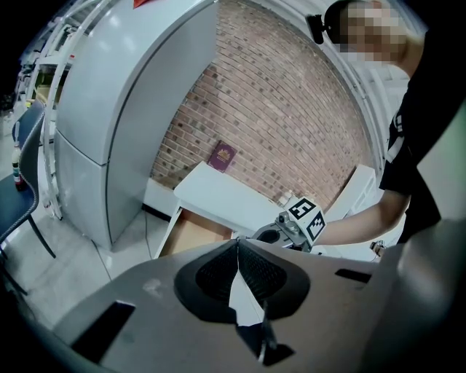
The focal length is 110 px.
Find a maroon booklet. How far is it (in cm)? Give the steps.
Pixel: (220, 156)
Endpoints: (213, 151), (230, 161)
Size in the image = √((230 − 213)² + (161 − 151)²) = 20 px
Real size ≈ 15.5 cm
Depth = focal length × real size ÷ size in the image = 110 × 15.5 ÷ 20 = 85.2 cm
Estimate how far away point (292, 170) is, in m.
1.039
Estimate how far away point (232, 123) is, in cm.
79.4
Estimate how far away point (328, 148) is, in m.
0.995
